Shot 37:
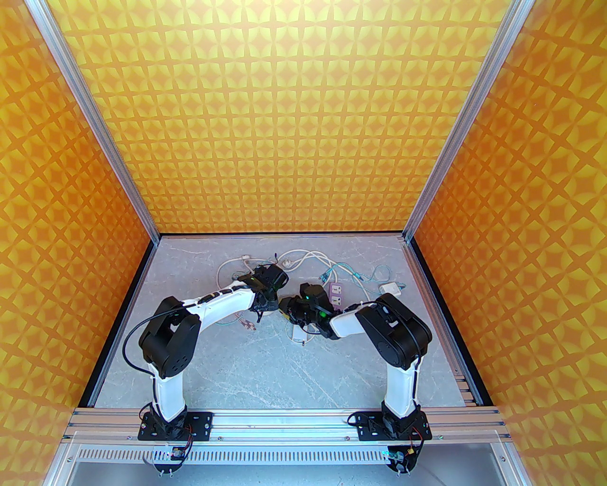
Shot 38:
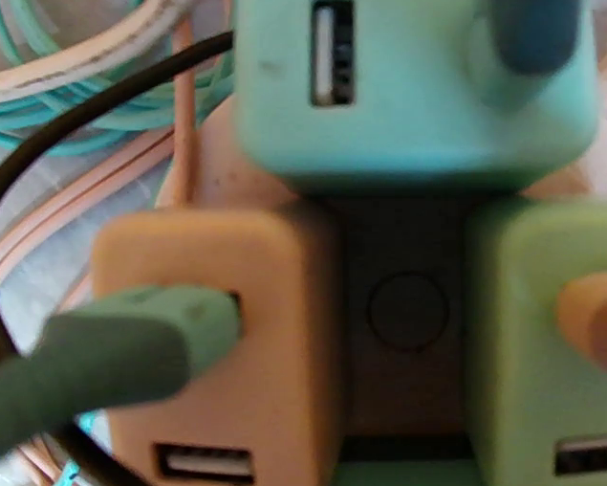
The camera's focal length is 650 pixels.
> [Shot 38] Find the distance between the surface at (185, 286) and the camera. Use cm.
6.9
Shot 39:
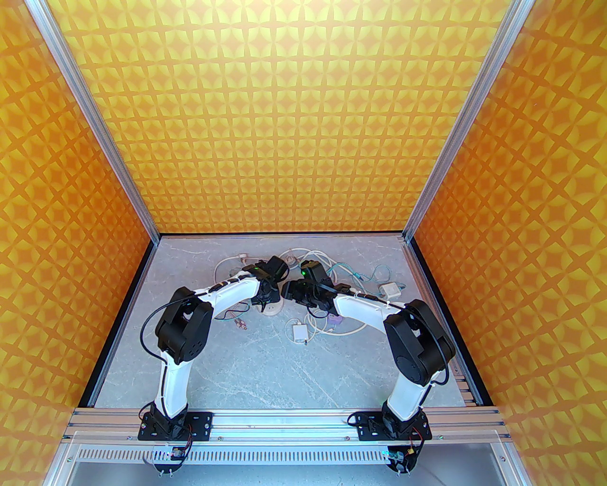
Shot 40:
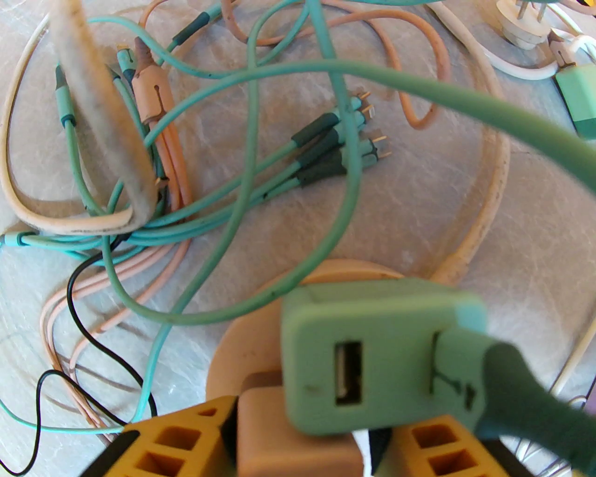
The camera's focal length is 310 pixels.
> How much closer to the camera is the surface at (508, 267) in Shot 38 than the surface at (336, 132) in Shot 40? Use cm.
4.5
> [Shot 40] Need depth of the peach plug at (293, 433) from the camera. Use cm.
5.8
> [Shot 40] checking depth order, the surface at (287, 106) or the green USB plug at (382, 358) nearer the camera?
green USB plug at (382, 358)
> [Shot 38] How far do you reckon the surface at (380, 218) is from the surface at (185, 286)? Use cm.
4.3
